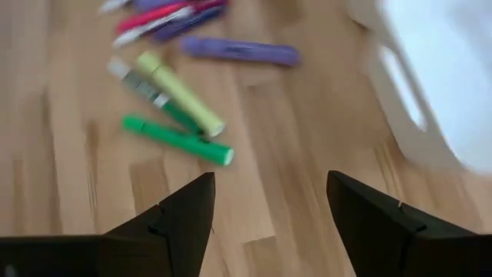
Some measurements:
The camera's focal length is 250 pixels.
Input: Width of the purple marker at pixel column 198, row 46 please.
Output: Around 0.017 metres.
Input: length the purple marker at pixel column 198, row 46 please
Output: Around 0.118 metres.
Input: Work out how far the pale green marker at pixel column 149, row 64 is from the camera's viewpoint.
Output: Around 0.258 metres.
